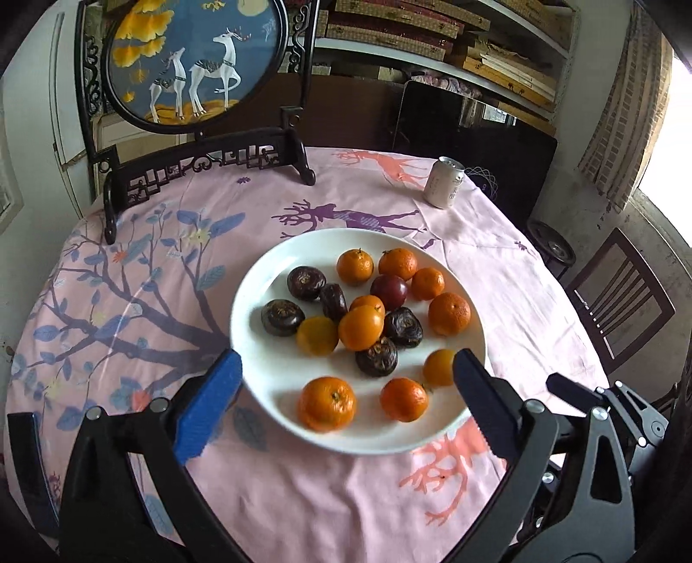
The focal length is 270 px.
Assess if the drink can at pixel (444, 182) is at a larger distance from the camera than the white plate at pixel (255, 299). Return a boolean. true
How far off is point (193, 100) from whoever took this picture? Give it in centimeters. 29.9 centimeters
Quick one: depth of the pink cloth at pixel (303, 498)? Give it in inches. 6.0 inches
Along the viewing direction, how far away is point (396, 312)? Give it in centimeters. 26.1 centimeters
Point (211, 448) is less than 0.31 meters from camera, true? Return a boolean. true
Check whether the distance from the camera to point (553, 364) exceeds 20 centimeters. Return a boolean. true
